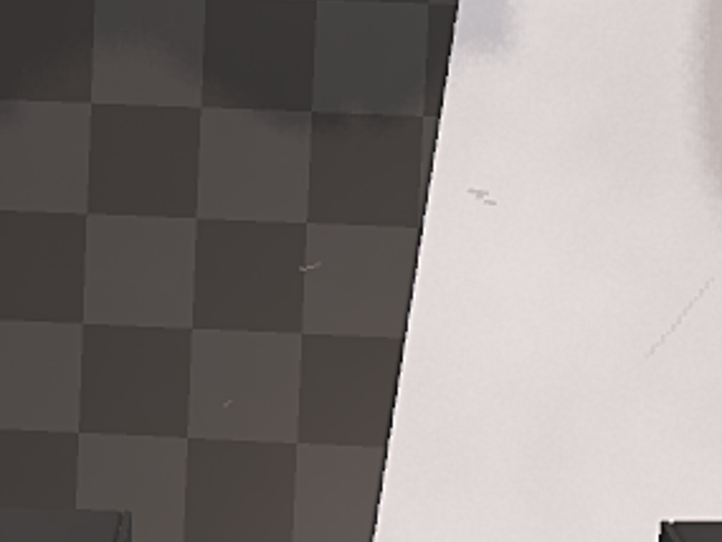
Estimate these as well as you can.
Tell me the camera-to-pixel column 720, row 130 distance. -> 26.1 cm
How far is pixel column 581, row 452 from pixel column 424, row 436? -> 2.7 cm
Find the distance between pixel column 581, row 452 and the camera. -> 26.1 cm
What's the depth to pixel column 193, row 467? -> 26.2 cm
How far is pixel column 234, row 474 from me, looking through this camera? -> 26.2 cm
